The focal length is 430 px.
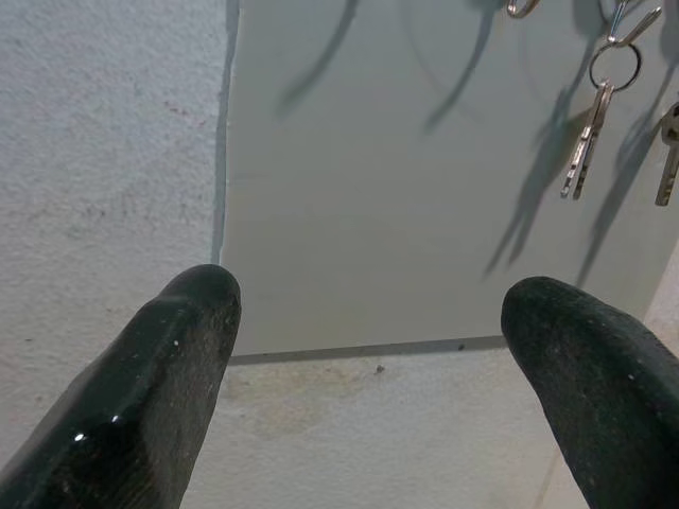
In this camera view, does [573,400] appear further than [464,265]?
No

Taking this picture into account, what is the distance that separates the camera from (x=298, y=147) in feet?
0.591

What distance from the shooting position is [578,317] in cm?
7.8

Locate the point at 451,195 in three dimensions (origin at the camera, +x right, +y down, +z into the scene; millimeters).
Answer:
(52, -28, 212)

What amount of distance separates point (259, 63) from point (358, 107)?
43mm

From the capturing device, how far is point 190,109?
16.3cm

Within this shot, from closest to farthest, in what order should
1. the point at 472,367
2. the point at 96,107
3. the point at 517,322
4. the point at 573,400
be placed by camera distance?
the point at 573,400
the point at 517,322
the point at 96,107
the point at 472,367

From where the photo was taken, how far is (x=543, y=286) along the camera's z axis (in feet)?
0.305

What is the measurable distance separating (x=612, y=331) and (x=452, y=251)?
0.510ft

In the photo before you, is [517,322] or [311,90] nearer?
[517,322]

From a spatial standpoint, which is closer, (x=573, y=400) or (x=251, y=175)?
(x=573, y=400)

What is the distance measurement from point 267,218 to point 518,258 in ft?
0.468

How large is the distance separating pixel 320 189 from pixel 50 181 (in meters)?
0.103

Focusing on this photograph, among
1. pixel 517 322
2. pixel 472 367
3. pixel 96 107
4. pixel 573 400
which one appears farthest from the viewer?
pixel 472 367

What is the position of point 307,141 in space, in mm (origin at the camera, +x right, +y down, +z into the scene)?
(-16, -47, 180)

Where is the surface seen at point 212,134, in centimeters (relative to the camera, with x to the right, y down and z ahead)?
(-5.2, -4.7, 16.9)

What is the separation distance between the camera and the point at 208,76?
161mm

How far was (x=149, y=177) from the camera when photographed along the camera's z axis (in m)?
0.168

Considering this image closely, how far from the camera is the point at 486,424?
0.301m

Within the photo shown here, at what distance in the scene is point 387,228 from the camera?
0.208 metres

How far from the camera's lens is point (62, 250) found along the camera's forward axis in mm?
167

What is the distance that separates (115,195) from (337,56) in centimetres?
10.2

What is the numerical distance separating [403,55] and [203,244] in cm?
11.5
